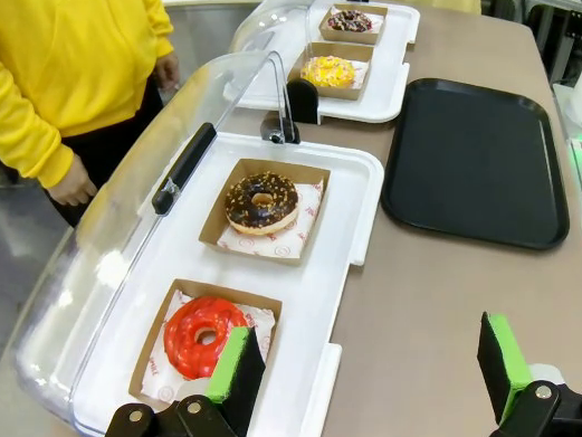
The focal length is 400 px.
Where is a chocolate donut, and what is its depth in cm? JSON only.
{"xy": [263, 202], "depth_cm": 49.3}
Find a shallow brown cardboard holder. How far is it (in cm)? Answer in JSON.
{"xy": [193, 288], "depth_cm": 42.8}
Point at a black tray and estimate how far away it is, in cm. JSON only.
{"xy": [474, 168], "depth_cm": 58.0}
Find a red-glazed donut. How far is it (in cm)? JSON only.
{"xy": [206, 314], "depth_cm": 39.5}
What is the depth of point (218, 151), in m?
0.594
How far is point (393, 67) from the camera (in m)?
0.727
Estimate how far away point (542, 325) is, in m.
0.427
